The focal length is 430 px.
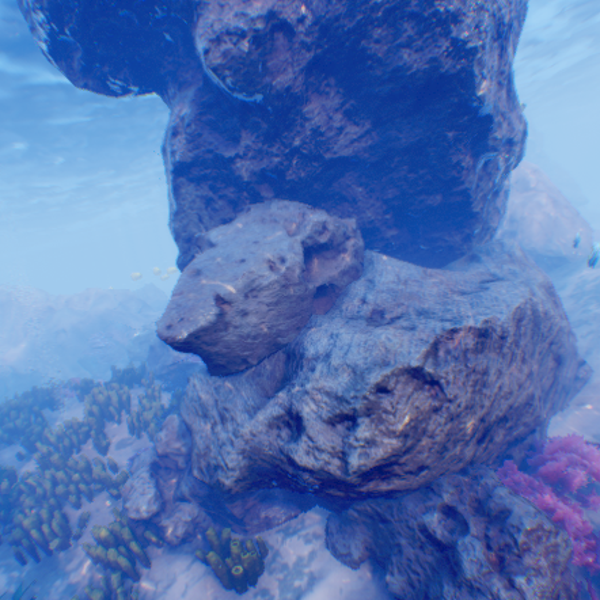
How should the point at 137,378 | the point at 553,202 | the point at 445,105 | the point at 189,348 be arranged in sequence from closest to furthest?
the point at 189,348, the point at 445,105, the point at 137,378, the point at 553,202

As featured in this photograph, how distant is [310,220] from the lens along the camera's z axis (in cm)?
741

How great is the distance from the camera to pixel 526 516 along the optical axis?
15.6 ft

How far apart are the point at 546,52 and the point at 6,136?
108 feet

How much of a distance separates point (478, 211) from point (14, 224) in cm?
5418

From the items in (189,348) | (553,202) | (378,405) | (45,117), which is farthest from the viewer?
(45,117)

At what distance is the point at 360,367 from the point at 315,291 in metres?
2.17

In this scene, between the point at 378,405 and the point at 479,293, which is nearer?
the point at 378,405

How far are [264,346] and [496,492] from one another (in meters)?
3.58

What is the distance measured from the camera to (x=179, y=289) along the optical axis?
6.34 meters

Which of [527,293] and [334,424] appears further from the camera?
[527,293]

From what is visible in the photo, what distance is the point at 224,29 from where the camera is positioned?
244 inches

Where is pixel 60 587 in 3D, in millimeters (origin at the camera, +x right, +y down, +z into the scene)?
(-3936, 4727, 7005)

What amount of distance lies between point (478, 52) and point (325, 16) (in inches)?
89.2

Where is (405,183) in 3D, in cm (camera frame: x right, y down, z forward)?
(196, -215, 816)

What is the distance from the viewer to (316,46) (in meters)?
6.64

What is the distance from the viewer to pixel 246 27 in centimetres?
615

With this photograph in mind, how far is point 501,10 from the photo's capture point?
20.7ft

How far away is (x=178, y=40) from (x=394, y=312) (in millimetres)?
5909

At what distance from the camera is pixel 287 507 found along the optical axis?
7.30 m

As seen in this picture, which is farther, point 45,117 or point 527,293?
point 45,117

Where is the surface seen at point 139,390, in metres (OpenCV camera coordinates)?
(-4.67, 2.64, 12.54)

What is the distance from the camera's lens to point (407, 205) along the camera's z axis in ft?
28.0
